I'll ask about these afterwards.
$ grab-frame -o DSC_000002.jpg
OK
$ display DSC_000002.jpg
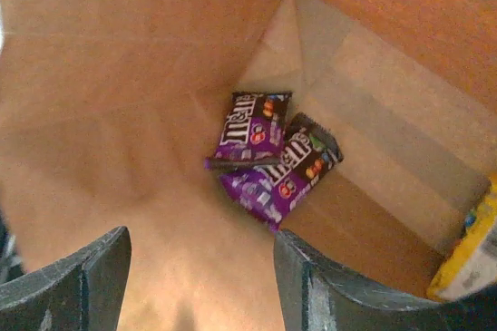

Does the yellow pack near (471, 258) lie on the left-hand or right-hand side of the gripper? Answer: right
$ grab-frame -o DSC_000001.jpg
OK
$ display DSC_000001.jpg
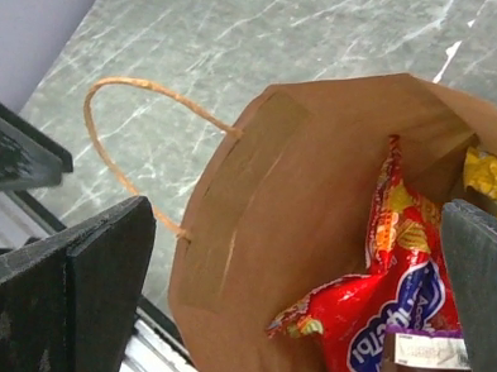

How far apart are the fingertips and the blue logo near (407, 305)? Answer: 261mm
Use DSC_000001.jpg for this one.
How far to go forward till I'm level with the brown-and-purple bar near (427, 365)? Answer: 21mm
